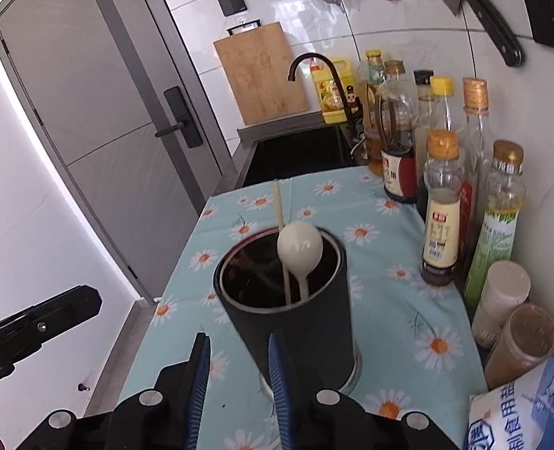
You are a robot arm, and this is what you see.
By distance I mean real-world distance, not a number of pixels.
The distance separating pixel (242,252) and pixel (271,139) is roughly 89.7 cm.
Pixel (128,248) sits 159.3 cm from the camera.
The distance from the camera to pixel (309,444) comes out to 6.1 cm.
In this image, the depth of pixel (384,313) is roughly 35.2 cm.
In camera coordinates, pixel (188,273) has a depth of 53.1 cm.
The z-distance from the camera to pixel (29,402) is 84.2 cm.
The camera sees pixel (271,139) at a depth of 109.6 cm.
In camera coordinates, pixel (242,252) has a depth of 26.8 cm.
